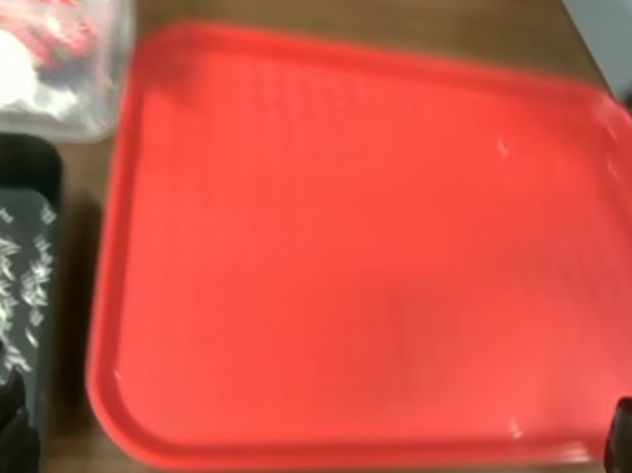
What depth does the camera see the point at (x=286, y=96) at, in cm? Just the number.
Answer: 42.3
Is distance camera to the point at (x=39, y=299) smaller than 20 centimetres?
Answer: No.
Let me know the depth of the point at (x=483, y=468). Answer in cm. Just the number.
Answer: 32.6
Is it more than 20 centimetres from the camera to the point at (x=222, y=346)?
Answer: Yes.
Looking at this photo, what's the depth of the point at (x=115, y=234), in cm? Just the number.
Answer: 32.5
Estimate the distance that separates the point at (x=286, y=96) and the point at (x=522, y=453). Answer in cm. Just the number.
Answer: 27.3
